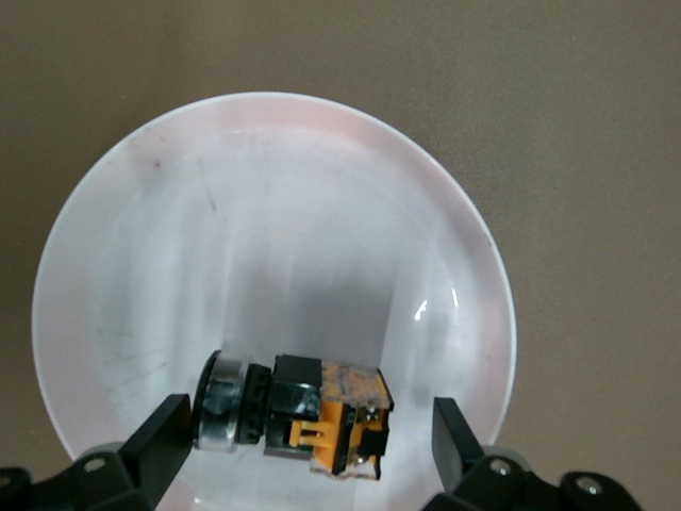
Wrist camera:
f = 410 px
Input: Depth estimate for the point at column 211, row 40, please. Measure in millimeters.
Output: 165
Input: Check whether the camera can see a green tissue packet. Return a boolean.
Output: false
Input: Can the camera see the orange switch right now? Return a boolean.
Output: true
